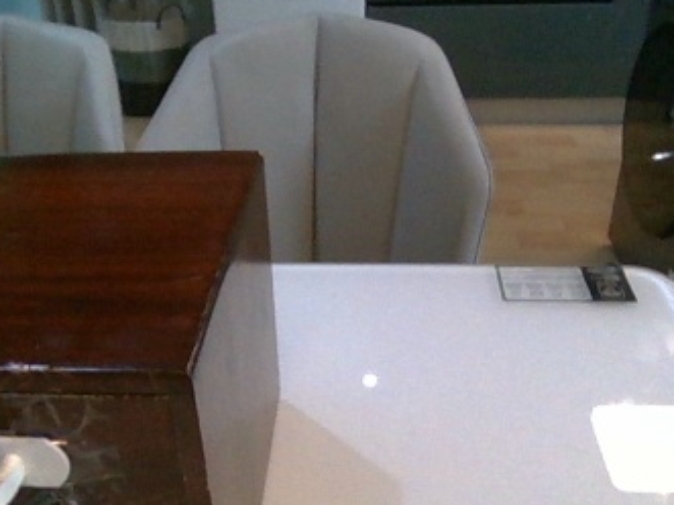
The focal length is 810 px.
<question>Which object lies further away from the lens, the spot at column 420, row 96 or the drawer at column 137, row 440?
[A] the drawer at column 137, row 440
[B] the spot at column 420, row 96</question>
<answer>[B]</answer>
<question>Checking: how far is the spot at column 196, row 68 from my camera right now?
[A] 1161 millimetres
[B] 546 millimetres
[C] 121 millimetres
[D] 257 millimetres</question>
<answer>[A]</answer>
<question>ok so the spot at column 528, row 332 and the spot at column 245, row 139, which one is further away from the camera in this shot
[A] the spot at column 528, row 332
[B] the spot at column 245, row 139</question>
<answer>[B]</answer>
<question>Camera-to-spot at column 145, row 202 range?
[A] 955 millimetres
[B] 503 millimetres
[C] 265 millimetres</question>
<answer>[B]</answer>
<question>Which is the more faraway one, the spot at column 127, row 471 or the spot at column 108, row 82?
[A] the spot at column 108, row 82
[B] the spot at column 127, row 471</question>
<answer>[A]</answer>
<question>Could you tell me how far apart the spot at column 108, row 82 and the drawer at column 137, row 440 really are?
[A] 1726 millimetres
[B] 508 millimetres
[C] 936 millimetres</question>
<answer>[C]</answer>
